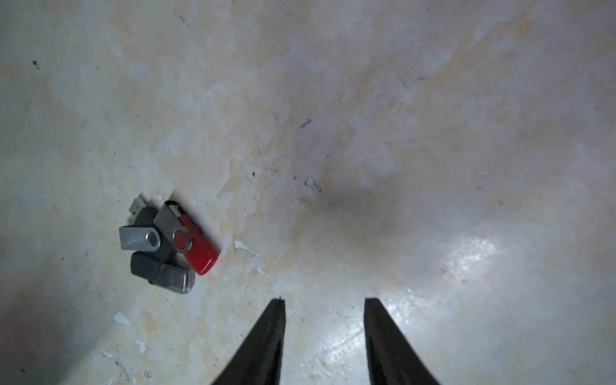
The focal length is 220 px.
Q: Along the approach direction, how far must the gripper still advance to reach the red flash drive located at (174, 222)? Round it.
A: 6 cm
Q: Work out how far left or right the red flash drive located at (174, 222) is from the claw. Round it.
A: left: 10 cm
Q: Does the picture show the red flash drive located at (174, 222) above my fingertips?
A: yes
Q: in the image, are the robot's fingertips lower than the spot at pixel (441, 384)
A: no
